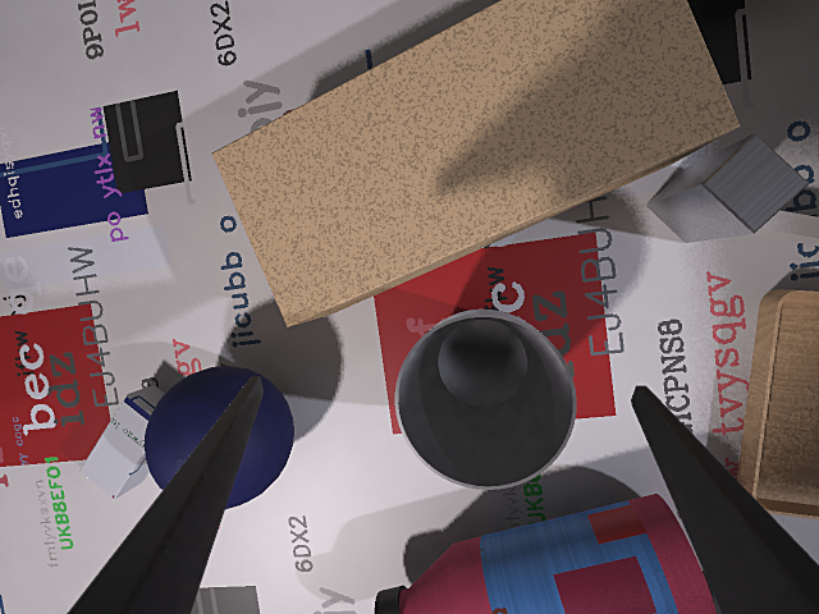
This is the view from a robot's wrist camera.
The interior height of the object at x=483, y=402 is 8.0 centimetres.
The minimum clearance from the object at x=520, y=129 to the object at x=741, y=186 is 0.6 centimetres.
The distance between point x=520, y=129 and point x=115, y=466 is 28.6 centimetres.
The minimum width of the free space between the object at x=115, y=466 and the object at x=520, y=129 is 11.3 centimetres.
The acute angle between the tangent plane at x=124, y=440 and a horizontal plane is 0 deg.
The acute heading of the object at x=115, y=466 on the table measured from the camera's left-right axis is 55 deg.
